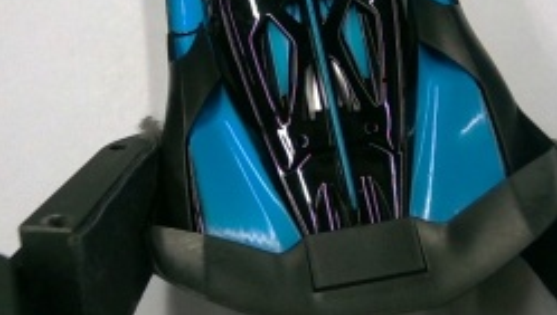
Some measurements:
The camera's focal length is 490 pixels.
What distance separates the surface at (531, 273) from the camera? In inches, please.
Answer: 3.9
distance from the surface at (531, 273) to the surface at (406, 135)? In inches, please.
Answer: 1.8
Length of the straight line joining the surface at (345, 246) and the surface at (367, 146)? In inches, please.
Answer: 0.7
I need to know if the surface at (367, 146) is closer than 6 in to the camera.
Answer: yep
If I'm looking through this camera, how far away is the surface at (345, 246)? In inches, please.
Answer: 2.5
